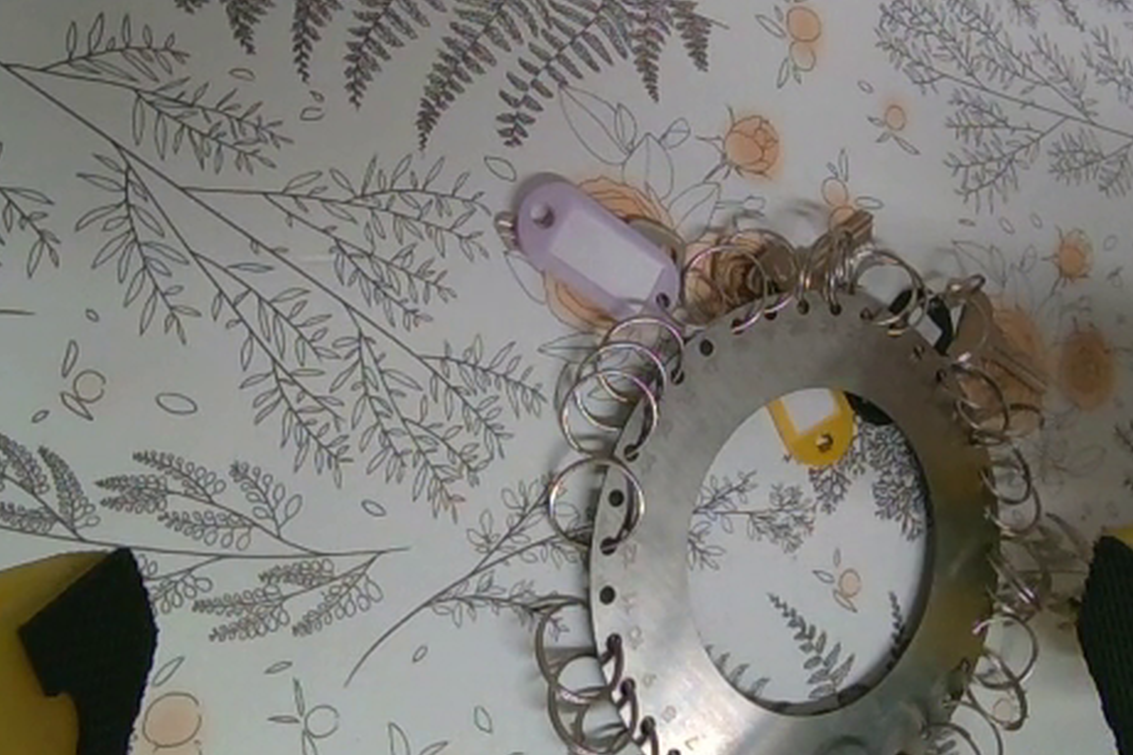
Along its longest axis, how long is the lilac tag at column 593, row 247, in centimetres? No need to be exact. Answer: 5cm
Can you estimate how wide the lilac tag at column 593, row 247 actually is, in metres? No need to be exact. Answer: 0.02m
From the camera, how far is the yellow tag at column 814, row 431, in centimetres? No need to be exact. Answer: 27cm
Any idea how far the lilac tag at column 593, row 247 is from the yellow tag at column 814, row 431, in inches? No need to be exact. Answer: 3in
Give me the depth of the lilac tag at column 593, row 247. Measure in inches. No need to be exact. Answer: 9in
